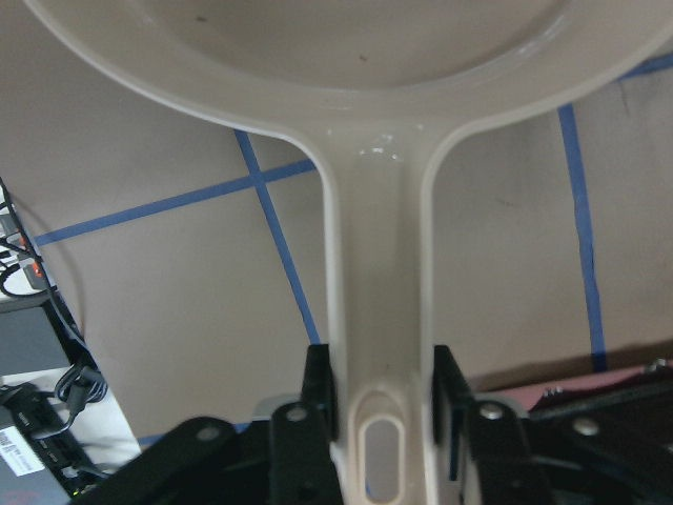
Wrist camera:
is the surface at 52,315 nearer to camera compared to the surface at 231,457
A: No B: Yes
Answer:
A
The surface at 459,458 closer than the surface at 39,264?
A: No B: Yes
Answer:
B
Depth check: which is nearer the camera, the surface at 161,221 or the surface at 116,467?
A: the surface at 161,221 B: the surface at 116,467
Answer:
A
